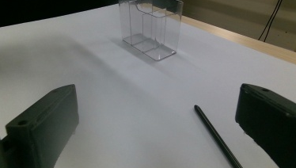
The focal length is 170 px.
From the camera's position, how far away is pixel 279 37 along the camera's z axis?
1.196m

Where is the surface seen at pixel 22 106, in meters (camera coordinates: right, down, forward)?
(-0.180, 0.032, 0.238)

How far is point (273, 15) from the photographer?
1155 millimetres

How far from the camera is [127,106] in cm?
24.1

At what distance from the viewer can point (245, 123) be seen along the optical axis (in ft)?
0.286

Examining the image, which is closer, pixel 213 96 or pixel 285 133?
pixel 285 133

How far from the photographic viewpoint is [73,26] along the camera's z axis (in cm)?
47.3

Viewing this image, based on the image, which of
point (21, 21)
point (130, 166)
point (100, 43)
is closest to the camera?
point (130, 166)

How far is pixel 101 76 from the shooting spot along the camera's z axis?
0.968 ft

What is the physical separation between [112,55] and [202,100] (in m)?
0.199

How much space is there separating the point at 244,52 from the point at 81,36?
1.236ft

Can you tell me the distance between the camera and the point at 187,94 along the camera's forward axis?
0.861 ft

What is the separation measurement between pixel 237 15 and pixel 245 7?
0.077 meters

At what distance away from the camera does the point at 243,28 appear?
131.6 cm

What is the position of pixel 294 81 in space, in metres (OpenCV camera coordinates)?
(0.239, -0.005, 0.288)

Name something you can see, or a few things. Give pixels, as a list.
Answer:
- clear box (150, 25)

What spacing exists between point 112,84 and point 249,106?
0.223 meters
